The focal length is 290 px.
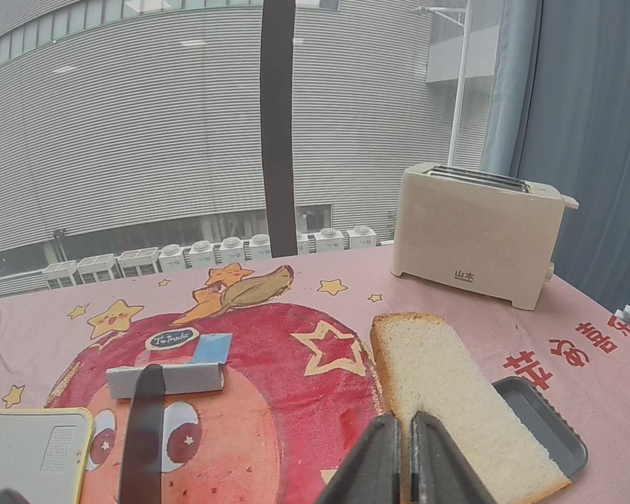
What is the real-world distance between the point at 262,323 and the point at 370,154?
599mm

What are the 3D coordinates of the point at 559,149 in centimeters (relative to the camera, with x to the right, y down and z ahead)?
(61.6, -28.9, 56.8)

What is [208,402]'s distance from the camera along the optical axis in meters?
0.25

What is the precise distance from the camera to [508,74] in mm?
572

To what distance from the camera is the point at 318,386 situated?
263 mm

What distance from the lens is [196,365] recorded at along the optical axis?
26.3 cm

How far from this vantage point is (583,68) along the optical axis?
1.521ft

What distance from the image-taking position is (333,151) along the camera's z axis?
0.77 meters

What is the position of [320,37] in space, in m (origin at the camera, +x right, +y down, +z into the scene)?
(-0.015, -0.531, 0.650)

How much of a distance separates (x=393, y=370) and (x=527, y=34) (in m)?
0.86

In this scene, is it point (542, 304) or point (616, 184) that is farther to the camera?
point (616, 184)

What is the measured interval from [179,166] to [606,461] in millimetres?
940

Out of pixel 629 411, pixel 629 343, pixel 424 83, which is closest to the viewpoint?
pixel 629 411

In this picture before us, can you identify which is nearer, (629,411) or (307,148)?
(629,411)

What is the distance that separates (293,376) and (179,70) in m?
0.74

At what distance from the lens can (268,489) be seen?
177mm

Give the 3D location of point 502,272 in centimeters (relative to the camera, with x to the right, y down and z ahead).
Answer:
(24.5, 2.6, 33.3)

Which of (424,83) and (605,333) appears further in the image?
(424,83)

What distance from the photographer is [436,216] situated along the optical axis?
36.6cm

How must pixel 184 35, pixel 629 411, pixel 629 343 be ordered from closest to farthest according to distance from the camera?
pixel 629 411, pixel 629 343, pixel 184 35

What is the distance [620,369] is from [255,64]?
90.5cm

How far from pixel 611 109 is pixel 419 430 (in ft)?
4.01

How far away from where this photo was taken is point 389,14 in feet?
2.06
